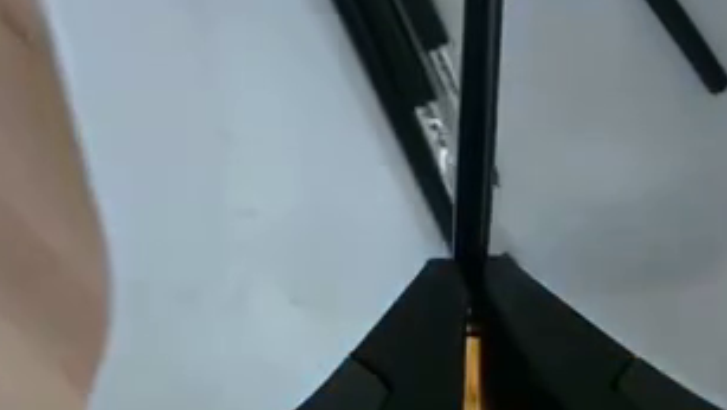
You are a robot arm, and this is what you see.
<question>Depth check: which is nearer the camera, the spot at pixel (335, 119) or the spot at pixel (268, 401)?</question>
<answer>Between the spot at pixel (335, 119) and the spot at pixel (268, 401), the one more in the foreground is the spot at pixel (335, 119).</answer>
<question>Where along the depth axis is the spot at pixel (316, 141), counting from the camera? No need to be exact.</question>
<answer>Measured from the camera, the spot at pixel (316, 141) is 0.20 m away.</answer>
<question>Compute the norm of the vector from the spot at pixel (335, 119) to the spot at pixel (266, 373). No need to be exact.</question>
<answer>The direct distance between the spot at pixel (335, 119) and the spot at pixel (266, 373) works out to 0.08 m.</answer>
